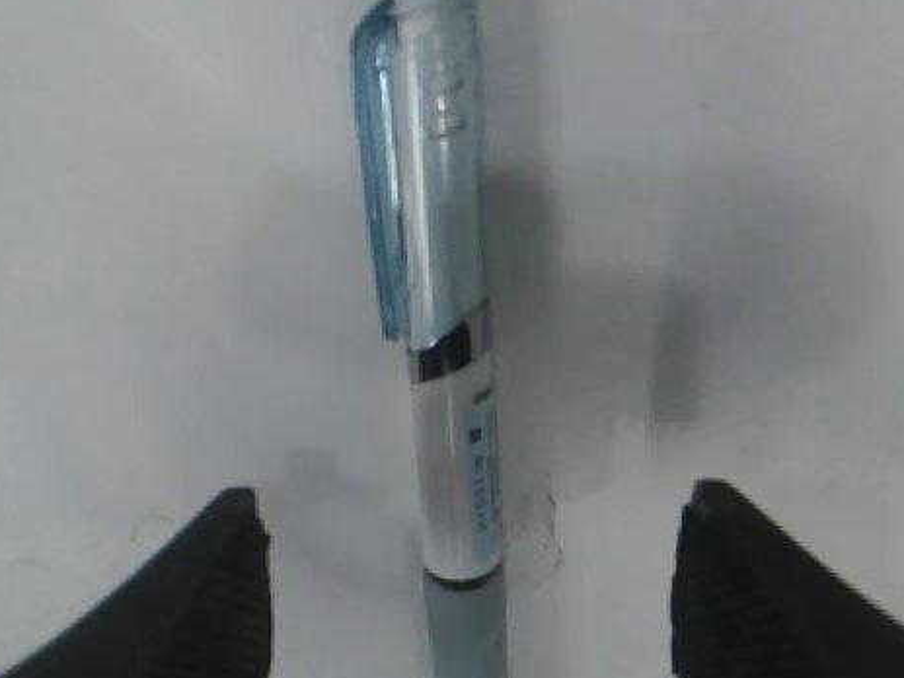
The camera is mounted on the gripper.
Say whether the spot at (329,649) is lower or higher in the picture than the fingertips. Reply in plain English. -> The spot at (329,649) is lower in the picture.
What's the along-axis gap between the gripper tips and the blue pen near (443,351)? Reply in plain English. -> The approach depth from the fingertips to the blue pen near (443,351) is about 13 millimetres.
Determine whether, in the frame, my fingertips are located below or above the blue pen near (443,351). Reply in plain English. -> In the frame, the fingertips are below the blue pen near (443,351).
